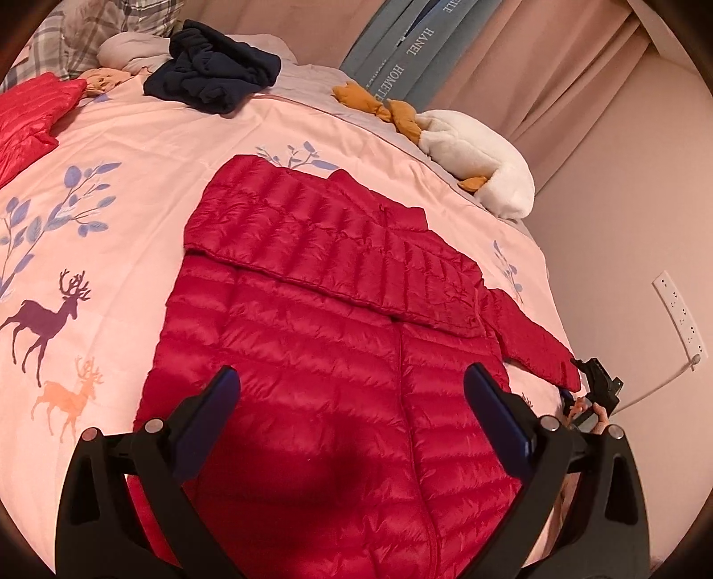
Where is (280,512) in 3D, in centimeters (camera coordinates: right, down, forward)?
(-4.6, 13.9, 12.6)

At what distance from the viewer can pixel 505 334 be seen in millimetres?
381

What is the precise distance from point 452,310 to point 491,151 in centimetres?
64.8

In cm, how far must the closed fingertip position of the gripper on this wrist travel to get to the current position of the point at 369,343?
12.3

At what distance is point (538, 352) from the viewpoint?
419 mm

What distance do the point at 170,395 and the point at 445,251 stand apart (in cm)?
43.7

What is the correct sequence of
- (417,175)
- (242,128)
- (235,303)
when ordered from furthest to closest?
(417,175), (242,128), (235,303)

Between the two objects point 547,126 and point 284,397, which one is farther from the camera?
point 547,126

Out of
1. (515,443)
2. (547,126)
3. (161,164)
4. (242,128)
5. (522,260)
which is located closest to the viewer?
(515,443)

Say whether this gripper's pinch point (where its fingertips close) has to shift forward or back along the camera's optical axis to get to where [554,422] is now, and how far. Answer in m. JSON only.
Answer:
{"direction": "back", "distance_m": 0.068}

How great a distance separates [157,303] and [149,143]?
31.8 centimetres

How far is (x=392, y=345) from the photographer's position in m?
0.26

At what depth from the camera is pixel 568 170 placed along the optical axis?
1.12m

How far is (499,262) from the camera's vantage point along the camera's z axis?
0.68 metres

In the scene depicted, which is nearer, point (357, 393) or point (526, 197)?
point (357, 393)

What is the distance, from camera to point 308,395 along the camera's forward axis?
193 millimetres

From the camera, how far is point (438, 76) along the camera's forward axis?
1.01 m

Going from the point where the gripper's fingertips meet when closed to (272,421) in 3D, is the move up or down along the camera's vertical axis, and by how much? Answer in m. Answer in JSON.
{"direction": "down", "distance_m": 0.056}

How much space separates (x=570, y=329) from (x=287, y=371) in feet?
4.21

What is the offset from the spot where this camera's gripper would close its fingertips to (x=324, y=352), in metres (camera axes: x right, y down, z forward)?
(-0.023, 0.017, 0.093)

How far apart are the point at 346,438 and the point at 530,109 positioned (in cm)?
164.4

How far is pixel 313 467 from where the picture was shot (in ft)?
0.52

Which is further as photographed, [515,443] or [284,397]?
[284,397]

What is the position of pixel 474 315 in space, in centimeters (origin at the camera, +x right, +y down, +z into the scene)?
(16.7, 3.4, 35.1)

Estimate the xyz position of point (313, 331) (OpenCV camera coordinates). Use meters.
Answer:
(-0.033, 0.035, 0.232)

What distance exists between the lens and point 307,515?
0.426ft

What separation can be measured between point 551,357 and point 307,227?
1.680 ft
